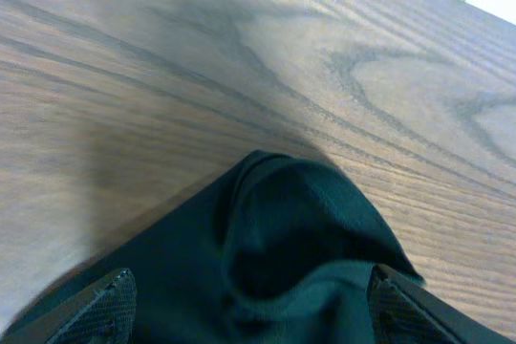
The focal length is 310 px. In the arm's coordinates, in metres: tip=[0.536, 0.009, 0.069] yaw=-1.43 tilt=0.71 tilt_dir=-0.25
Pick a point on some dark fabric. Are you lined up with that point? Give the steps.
Dark fabric: pixel (249, 266)
Where the gripper would land if it went straight down: (200, 261)
Offset right in the picture ≈ 0.027 m
Offset up in the picture ≈ -0.003 m
Picture right, in the arm's axes = (cos(yaw), sin(yaw)) = (cos(-1.43), sin(-1.43)) = (0.140, -0.990)
Picture up, in the arm's axes = (-sin(yaw), cos(yaw)) = (0.990, 0.140)
Move = offset right * picture right + offset up * picture up = 0.027 * (0.140, -0.990) + (-0.003) * (0.990, 0.140) = (0.001, -0.027) m
Goal = tip + move = (0.536, 0.009) + (0.001, -0.027) = (0.537, -0.018) m
Length of the move = sqrt(0.001^2 + (-0.027)^2) = 0.027 m
Lined up (within 0.02 m)? 0.027 >= 0.02, so no
